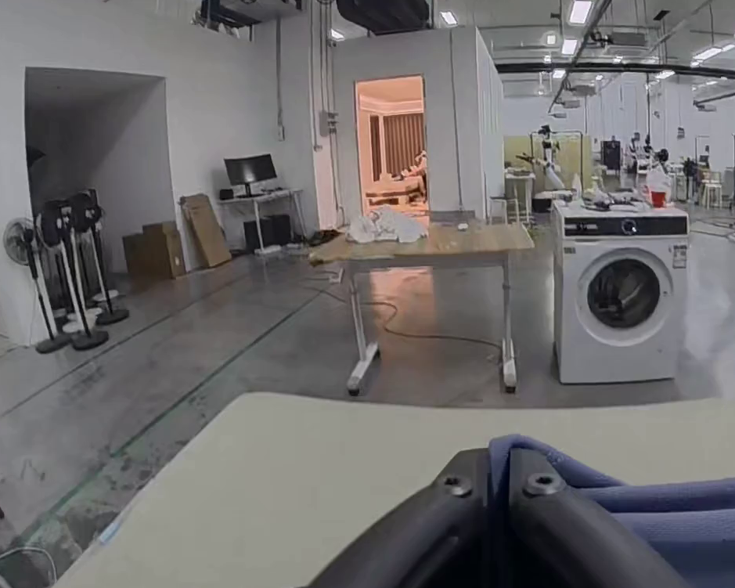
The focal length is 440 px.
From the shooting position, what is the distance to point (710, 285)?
289.2 cm

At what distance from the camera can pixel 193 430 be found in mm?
2025

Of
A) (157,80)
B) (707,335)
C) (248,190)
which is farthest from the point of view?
(248,190)

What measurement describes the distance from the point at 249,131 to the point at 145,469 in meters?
5.431

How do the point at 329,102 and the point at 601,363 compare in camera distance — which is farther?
the point at 329,102

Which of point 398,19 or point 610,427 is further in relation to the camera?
point 398,19

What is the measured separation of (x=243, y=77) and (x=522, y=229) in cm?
537.4

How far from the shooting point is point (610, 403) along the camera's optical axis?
5.670 ft

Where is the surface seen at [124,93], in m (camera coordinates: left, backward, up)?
(3.244, -4.847, 2.357)

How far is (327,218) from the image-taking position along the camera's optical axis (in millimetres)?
6868

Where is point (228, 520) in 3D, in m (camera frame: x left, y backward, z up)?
(0.266, -0.719, -0.393)

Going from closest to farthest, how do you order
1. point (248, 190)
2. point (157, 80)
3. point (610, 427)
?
point (610, 427) < point (157, 80) < point (248, 190)

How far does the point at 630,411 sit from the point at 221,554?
85.4cm

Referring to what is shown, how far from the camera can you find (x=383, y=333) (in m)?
2.937

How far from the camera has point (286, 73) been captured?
20.118ft

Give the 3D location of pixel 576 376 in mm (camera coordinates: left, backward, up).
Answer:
(-968, -1915, -408)

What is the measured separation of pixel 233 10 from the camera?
515.8 cm

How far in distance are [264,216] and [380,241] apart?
14.916ft

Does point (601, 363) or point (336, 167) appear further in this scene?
point (336, 167)

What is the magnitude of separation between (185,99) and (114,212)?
1758mm

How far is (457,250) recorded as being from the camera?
6.015ft

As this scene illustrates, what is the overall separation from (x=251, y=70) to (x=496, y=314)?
5.315 meters

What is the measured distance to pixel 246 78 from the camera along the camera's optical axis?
234.81 inches
